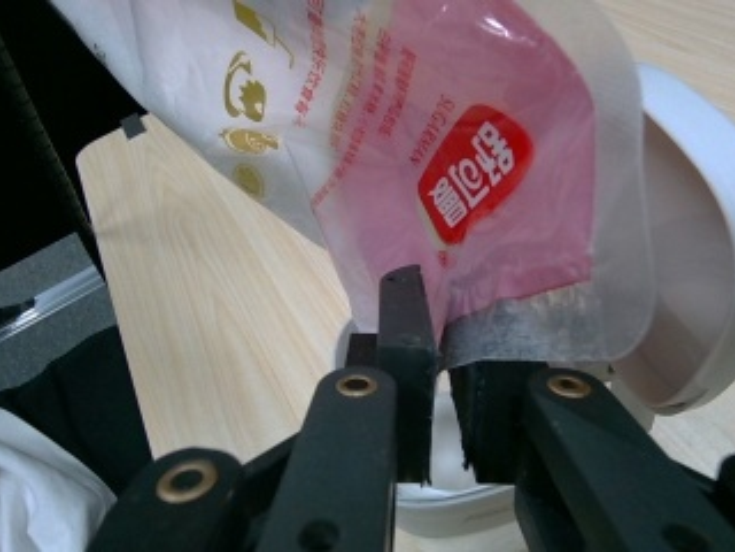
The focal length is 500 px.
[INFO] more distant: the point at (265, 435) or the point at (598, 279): the point at (265, 435)
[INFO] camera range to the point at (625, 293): 0.076 m
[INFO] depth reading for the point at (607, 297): 0.077 m
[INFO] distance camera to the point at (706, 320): 0.093 m
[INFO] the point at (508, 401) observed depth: 0.080 m
